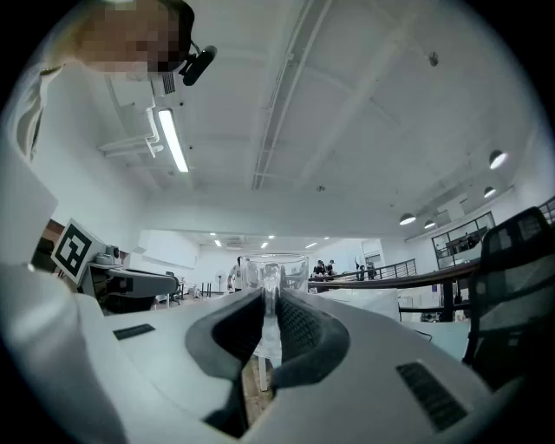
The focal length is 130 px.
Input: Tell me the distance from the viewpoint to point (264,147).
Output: About 2327 millimeters.
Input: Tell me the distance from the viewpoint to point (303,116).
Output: About 1889 millimeters.
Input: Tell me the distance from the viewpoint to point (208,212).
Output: About 3052 millimeters.
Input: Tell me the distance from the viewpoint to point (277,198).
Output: About 3576 millimeters.
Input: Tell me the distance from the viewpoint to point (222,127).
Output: About 1911 millimeters.
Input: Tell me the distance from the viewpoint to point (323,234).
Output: About 3651 millimeters.
